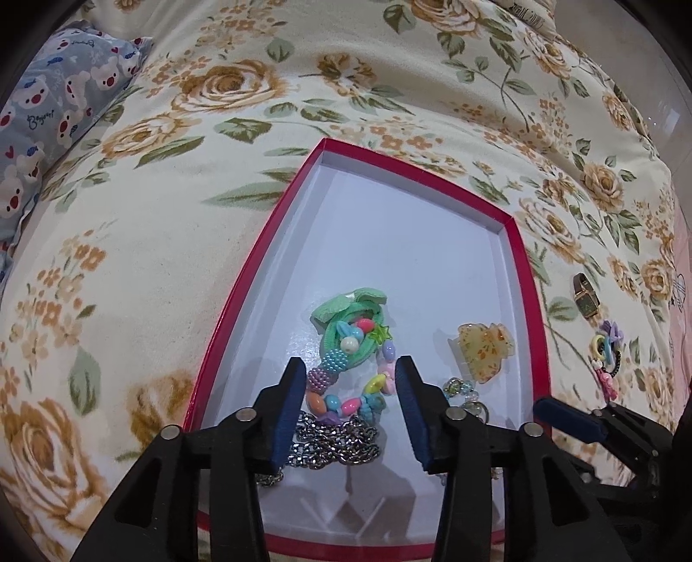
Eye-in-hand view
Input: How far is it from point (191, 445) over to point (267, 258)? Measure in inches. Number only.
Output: 4.9
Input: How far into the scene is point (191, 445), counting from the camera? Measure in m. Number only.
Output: 0.063
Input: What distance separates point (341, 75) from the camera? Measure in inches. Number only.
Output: 13.0
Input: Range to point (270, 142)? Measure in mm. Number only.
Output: 268
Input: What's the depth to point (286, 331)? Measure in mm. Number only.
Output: 151
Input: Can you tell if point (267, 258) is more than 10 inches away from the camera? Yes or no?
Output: no
